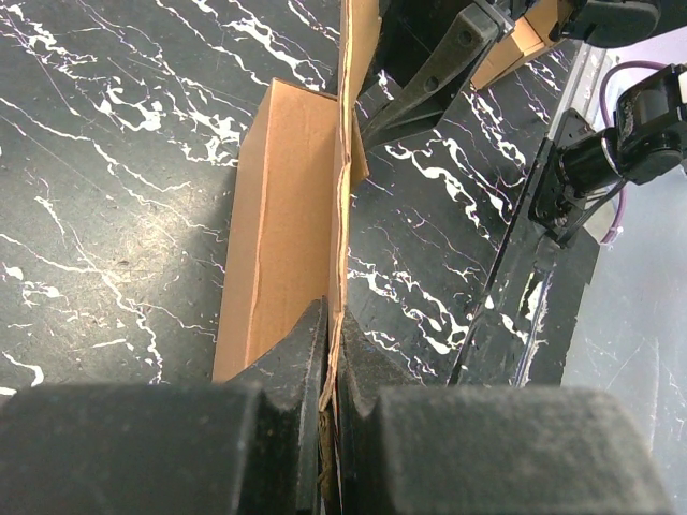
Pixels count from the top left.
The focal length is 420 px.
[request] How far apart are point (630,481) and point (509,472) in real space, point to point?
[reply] 0.8 cm
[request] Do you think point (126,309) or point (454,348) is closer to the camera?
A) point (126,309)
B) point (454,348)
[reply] A)
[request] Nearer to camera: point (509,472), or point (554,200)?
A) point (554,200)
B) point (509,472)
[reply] B)
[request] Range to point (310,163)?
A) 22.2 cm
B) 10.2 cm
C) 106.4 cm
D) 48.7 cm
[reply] A)
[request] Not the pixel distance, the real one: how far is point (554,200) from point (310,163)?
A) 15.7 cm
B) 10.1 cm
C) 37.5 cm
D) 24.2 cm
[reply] C)
